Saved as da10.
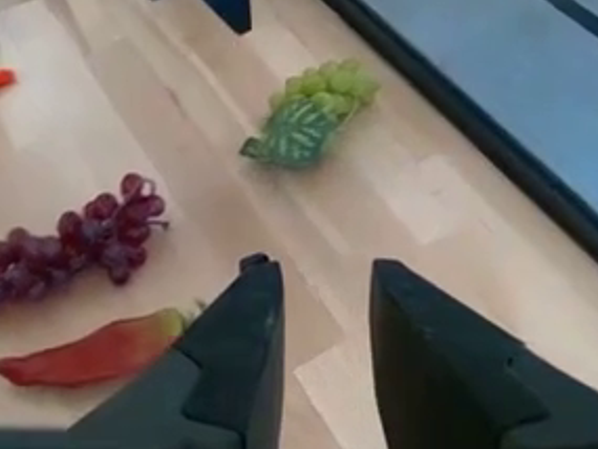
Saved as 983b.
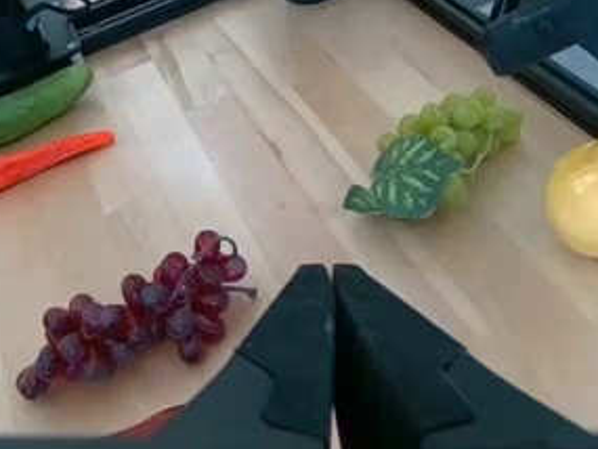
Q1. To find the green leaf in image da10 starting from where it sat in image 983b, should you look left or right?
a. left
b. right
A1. a.

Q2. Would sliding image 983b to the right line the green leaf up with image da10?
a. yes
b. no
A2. b.

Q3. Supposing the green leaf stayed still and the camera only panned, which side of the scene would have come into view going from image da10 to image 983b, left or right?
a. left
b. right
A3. a.

